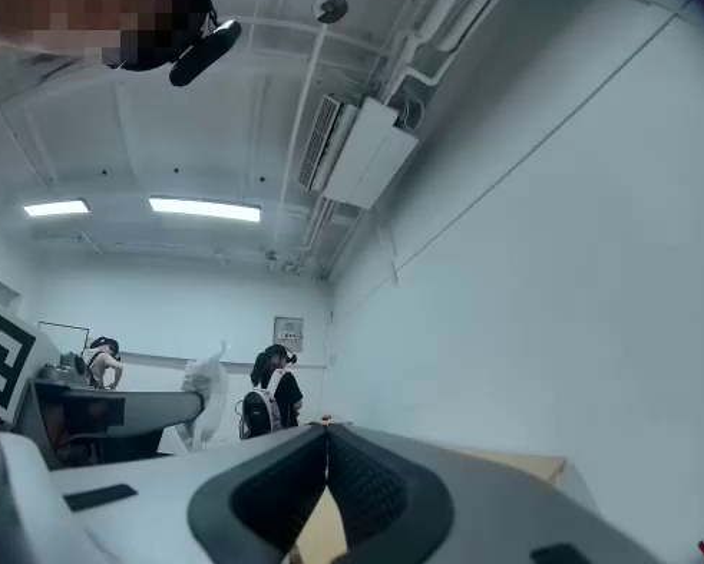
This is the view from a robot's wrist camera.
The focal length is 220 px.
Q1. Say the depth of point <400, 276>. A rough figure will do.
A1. 2.0 m.

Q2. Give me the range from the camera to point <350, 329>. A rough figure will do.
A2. 2.8 m.

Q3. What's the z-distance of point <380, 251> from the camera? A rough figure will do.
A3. 2.4 m.

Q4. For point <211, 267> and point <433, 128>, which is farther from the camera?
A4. Point <211, 267>.

